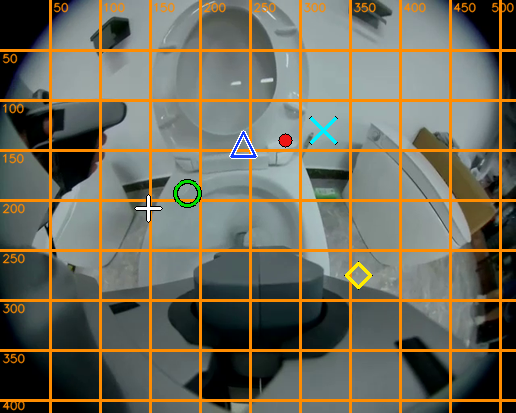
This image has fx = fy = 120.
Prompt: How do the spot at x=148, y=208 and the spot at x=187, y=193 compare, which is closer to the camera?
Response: The spot at x=187, y=193

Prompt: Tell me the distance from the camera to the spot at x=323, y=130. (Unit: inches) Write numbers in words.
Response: Twenty-two inches

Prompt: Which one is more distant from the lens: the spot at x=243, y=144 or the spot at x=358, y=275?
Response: The spot at x=358, y=275

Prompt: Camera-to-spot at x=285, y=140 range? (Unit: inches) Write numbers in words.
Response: Ten inches

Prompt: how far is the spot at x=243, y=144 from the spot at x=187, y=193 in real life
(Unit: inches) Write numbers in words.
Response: Seven inches

